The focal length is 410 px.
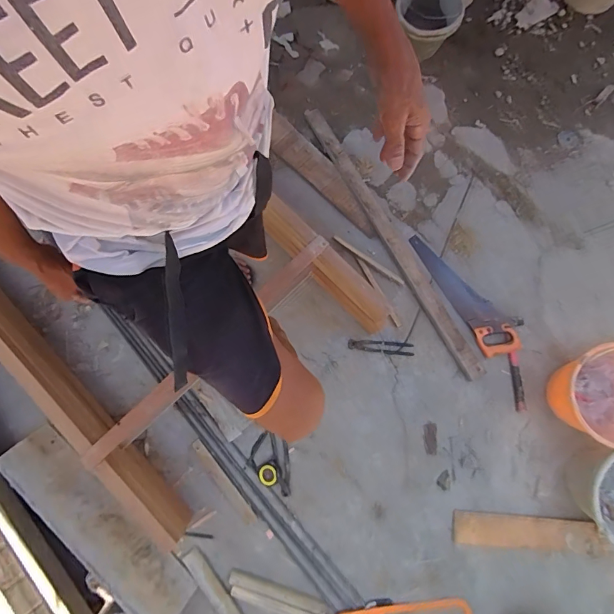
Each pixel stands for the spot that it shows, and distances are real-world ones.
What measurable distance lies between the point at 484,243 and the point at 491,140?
1.354 feet

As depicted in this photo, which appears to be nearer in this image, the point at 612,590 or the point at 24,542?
the point at 24,542

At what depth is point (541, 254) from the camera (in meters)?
1.458

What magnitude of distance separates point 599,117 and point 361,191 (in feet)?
3.208

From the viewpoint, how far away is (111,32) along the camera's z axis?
200mm

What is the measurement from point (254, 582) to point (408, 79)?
1.325 meters

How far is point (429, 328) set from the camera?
55.19 inches

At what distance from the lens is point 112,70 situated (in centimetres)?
21.9

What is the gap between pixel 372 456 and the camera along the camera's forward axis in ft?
4.308

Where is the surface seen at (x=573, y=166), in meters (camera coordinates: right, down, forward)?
(0.979, -0.525, 1.513)

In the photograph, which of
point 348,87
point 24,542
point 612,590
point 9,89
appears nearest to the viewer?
point 9,89

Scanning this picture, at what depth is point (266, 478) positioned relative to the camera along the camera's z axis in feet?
4.104

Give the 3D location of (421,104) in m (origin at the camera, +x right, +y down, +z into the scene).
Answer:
(0.139, -0.252, 0.493)

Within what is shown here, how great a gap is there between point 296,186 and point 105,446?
3.311 ft

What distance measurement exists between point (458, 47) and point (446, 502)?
1674 mm

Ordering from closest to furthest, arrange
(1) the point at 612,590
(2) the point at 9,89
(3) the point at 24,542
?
(2) the point at 9,89
(3) the point at 24,542
(1) the point at 612,590

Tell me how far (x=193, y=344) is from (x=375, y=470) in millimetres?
941

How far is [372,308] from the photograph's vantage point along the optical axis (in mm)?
1239

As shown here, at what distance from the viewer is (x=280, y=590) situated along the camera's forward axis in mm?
1224

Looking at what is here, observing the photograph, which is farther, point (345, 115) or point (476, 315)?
point (345, 115)

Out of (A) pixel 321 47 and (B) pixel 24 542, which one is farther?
(A) pixel 321 47

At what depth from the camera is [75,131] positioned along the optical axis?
0.243 metres

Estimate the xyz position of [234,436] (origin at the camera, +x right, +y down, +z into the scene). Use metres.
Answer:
(-0.231, 0.396, 1.291)
